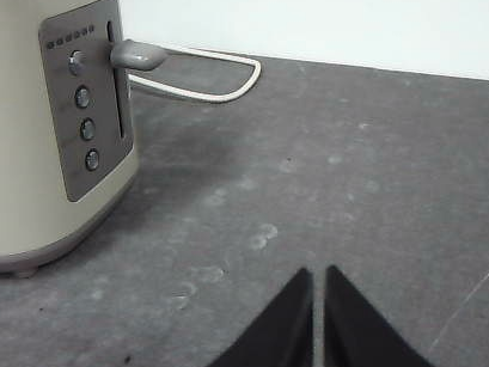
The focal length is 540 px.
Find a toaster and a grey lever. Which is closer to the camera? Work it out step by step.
Toaster: at (7, 109), depth ≈ 27.8 cm
Grey lever: at (136, 56), depth ≈ 33.8 cm
Comparison: 27.8 < 33.8
Closer: toaster
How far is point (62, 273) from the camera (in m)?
0.336
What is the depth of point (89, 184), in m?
0.341
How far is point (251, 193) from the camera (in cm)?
43.4
